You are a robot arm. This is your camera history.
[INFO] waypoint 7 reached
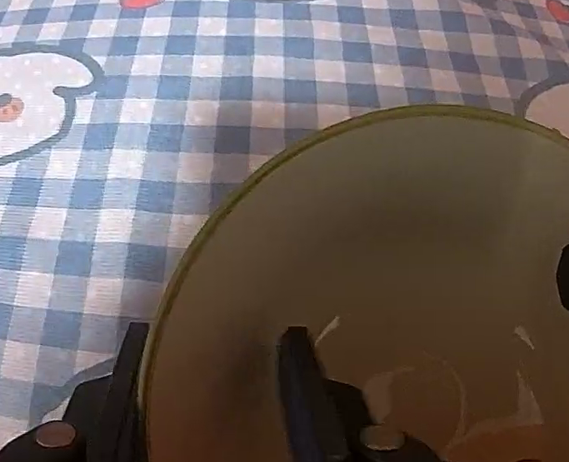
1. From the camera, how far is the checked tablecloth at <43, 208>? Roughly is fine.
Around 8 inches.
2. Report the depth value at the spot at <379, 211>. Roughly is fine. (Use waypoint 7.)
Around 5 inches.
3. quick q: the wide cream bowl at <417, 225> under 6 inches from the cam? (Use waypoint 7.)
Yes.
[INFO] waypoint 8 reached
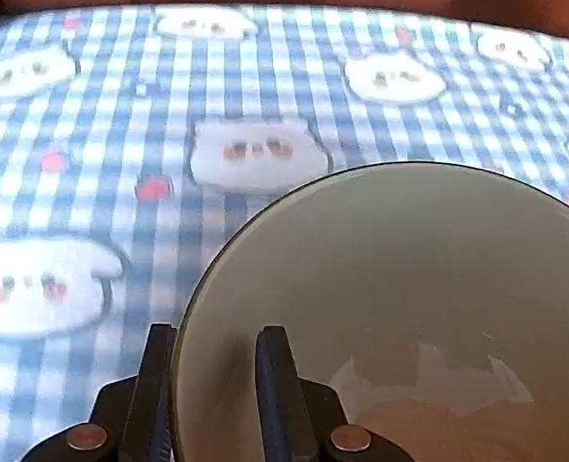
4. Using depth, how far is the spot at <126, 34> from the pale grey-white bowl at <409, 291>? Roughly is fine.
Around 16 inches.
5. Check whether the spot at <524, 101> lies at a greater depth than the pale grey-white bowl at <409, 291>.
Yes.
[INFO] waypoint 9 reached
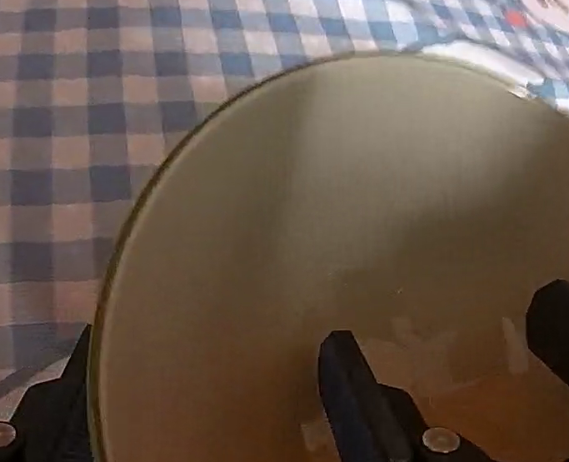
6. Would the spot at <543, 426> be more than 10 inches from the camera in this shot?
No.
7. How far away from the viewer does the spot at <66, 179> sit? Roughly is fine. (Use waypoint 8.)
Around 13 inches.
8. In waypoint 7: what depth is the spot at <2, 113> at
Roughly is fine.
Around 9 inches.
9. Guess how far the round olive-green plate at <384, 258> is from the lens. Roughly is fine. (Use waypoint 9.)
Around 5 inches.
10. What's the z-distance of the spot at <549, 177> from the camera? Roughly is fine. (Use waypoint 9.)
Around 4 inches.
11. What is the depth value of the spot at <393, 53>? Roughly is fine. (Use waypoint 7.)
Around 10 inches.
